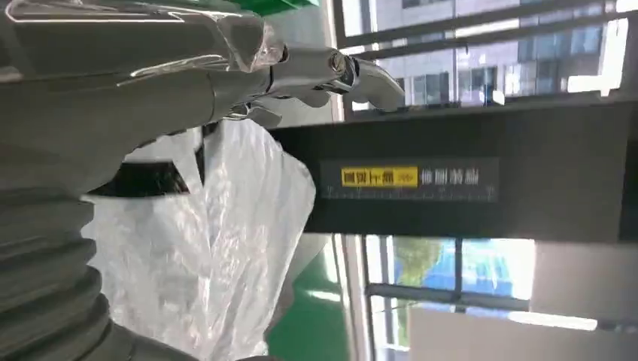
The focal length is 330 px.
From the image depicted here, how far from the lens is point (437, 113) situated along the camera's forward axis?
0.341 metres

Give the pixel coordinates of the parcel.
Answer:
[203, 241]
